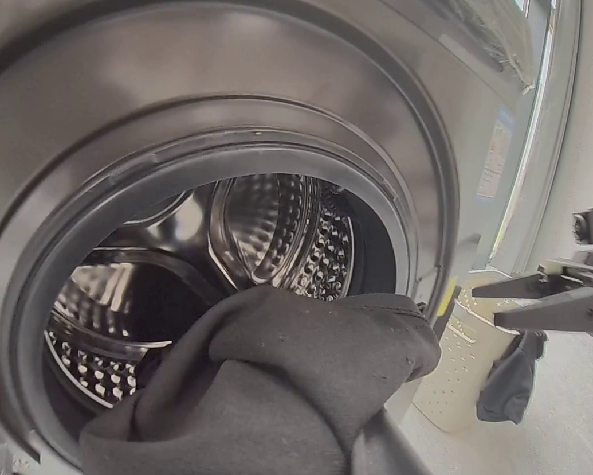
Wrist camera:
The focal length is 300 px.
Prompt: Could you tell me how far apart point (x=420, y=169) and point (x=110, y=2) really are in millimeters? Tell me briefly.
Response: Best guess: 225 mm.

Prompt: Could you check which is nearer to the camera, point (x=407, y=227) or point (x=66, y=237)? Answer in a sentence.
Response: The closer one is point (x=66, y=237).

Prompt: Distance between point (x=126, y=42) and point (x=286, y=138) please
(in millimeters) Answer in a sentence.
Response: That's roughly 90 mm.

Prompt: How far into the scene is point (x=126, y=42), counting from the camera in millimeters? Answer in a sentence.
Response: That's 99 mm.

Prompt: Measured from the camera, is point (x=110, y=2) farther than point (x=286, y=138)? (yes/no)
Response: No

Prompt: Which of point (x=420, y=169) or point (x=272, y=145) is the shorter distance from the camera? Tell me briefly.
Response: Point (x=272, y=145), it seems.

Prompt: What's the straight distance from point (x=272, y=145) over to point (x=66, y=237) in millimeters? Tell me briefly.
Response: Somewhere around 107 mm.

